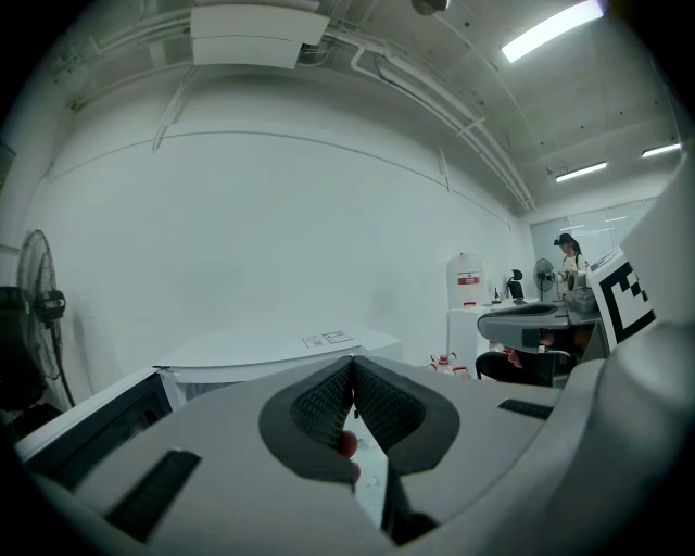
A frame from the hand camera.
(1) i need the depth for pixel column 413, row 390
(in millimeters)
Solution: Roughly 63mm.
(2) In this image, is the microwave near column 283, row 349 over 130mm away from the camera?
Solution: Yes
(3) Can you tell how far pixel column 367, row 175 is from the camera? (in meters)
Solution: 1.089m.
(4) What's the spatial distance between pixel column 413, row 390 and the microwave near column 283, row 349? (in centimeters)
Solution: Best guess: 25.6cm.
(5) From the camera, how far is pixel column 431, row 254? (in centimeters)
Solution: 129.6cm or so.
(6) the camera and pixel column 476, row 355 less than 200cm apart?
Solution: Yes
